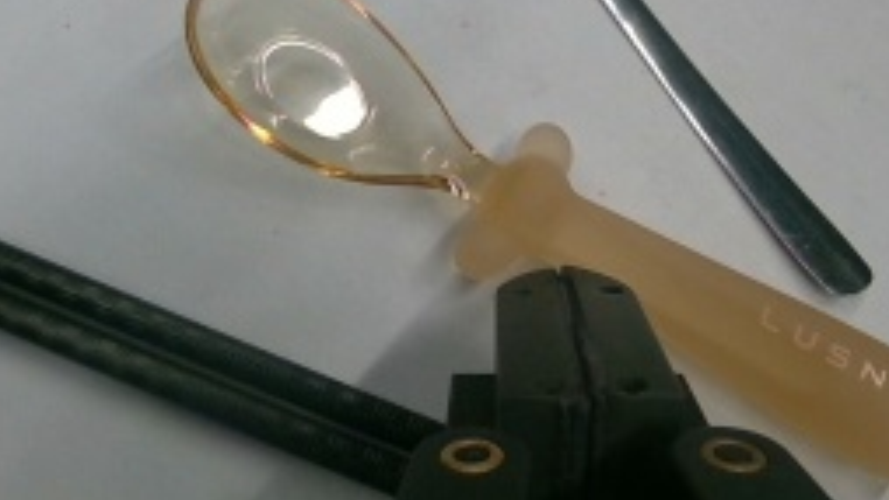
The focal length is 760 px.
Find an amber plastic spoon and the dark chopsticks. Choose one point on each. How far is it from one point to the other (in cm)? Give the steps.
Amber plastic spoon: at (537, 194), depth ~ 11.2 cm
Dark chopsticks: at (64, 326), depth ~ 10.2 cm
Gap in the image plane ~ 6.7 cm
Depth gap = 11.2 - 10.2 = 1.0 cm
Distance = sqrt(gap in the image plane**2 + depth gap**2) = sqrt(6.7**2 + 1.0**2) = 6.8 cm
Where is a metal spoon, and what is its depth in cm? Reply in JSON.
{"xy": [694, 89], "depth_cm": 14.1}
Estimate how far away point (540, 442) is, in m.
0.075
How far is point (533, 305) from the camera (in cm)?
9.5
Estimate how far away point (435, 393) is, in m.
0.110
